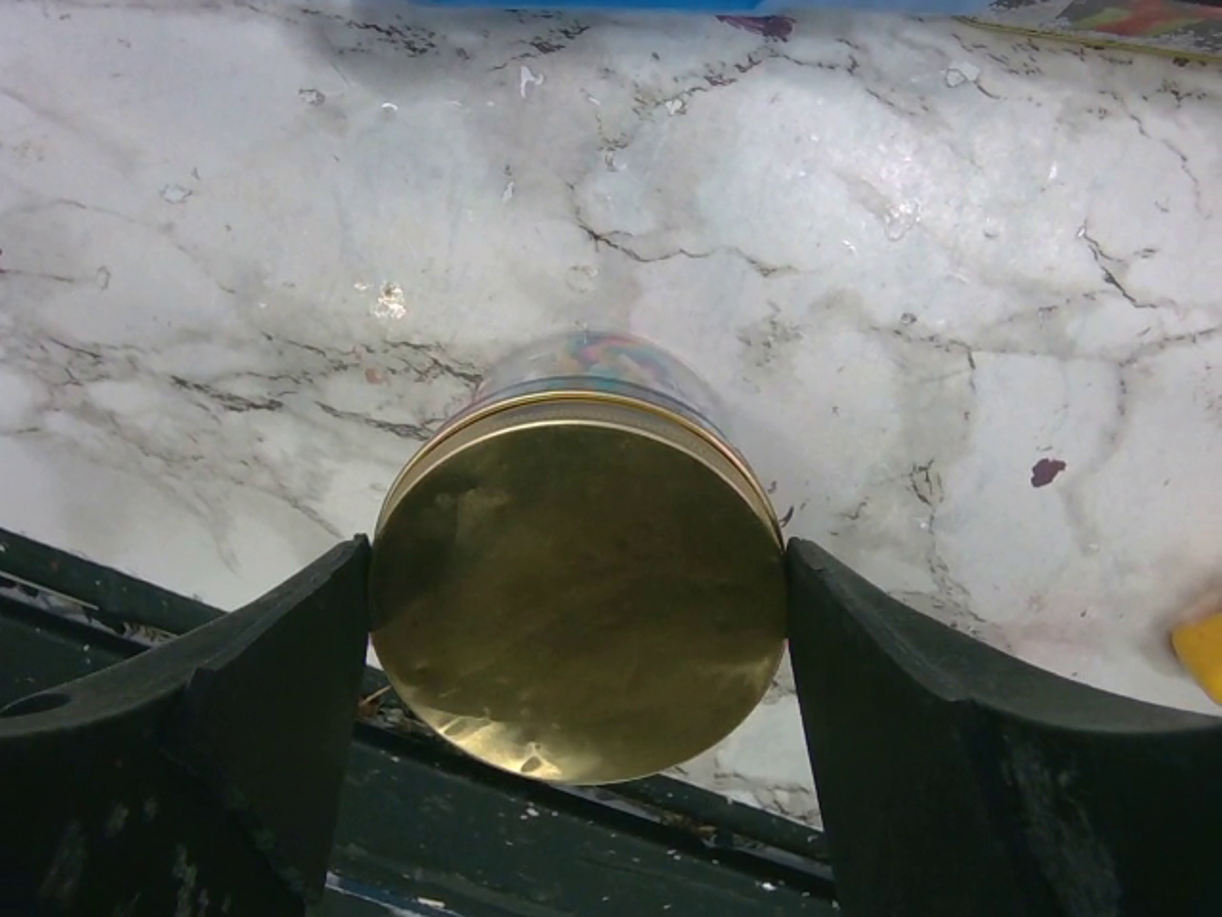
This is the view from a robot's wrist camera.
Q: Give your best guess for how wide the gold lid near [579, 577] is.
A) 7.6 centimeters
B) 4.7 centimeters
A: A
